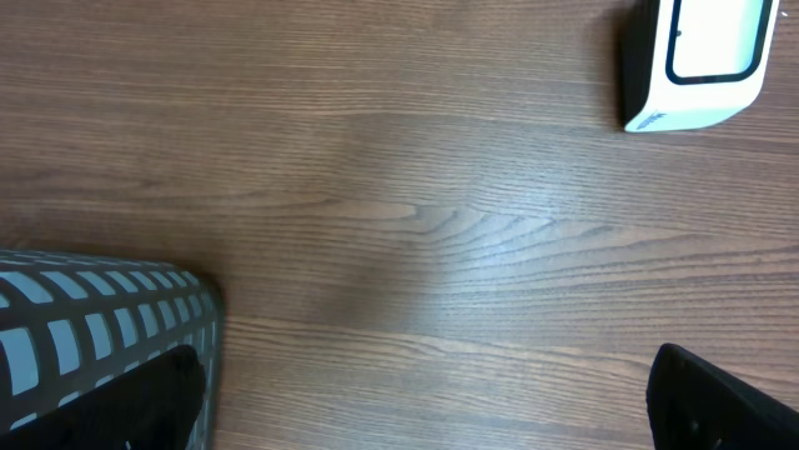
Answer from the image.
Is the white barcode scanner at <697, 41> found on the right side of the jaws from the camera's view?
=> yes
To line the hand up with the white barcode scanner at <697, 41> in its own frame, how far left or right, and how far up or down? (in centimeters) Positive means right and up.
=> (22.9, 6.4)
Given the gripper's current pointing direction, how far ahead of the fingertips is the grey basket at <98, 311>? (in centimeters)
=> 9.4
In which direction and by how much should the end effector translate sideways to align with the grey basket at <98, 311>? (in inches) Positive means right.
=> -6.1
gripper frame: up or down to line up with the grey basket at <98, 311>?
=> down
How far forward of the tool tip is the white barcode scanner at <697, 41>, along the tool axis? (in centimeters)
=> 27.1
